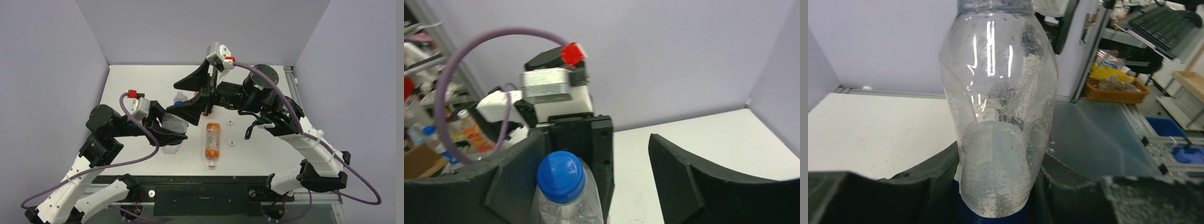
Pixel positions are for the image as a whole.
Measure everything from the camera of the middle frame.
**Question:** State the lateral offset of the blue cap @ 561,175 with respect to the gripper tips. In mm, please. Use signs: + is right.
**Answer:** -21

